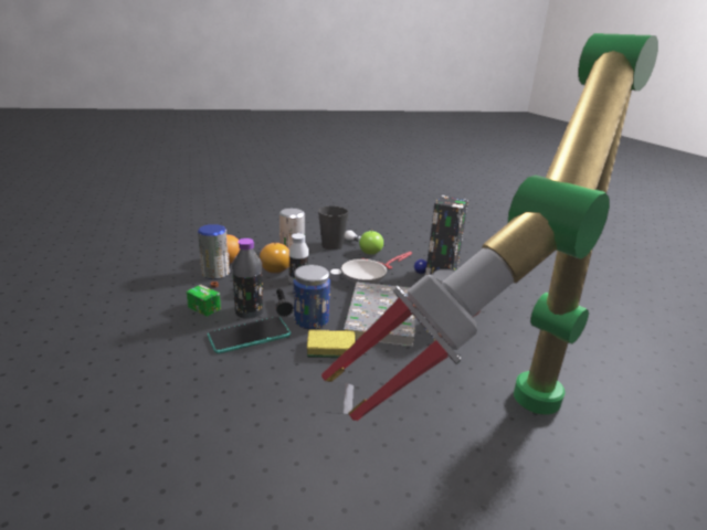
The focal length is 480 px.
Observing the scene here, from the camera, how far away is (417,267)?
1240 millimetres

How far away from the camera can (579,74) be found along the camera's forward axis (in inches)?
23.14

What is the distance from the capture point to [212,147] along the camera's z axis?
2464 mm

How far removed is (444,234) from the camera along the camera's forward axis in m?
1.160

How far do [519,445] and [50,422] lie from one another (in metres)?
0.721

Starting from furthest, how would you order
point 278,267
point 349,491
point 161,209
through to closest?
point 161,209 → point 278,267 → point 349,491

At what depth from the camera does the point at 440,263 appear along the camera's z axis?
1193 millimetres

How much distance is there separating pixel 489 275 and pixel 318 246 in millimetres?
997

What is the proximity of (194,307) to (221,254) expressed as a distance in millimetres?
168

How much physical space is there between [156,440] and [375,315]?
481 mm

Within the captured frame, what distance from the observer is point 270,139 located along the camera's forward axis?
2708mm

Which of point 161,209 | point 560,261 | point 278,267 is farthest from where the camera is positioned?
point 161,209

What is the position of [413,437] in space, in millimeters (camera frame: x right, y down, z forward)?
(93, 268, 743)

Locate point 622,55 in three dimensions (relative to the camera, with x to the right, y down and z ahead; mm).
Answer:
(304, -237, 543)

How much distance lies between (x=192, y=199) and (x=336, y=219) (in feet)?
2.186

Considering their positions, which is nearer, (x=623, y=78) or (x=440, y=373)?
(x=623, y=78)

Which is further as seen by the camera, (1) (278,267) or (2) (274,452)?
(1) (278,267)

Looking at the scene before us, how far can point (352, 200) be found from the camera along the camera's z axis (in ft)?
5.877

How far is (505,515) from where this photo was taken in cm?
62.9

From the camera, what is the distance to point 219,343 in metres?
0.924

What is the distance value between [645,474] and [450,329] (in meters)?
0.513

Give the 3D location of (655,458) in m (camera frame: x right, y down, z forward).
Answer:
(0.459, 0.295, 0.729)

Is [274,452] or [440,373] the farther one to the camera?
[440,373]
